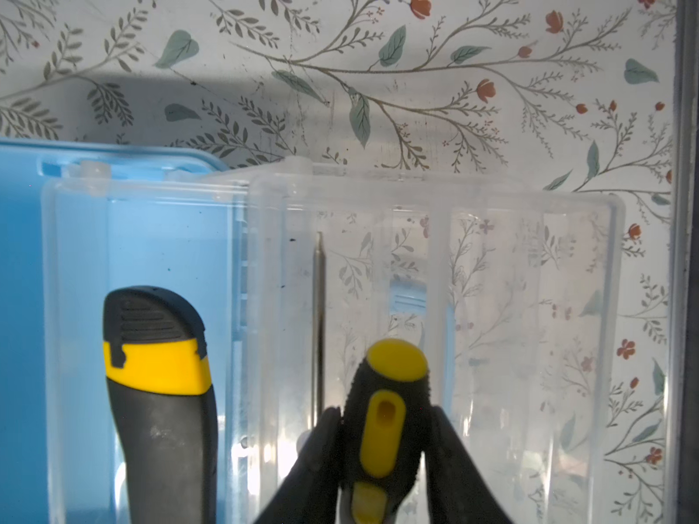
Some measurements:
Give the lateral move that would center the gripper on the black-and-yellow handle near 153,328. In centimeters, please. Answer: 9 cm left.
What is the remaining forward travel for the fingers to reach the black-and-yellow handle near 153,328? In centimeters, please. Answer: 4 cm.
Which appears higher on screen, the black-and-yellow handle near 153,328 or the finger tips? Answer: The black-and-yellow handle near 153,328.
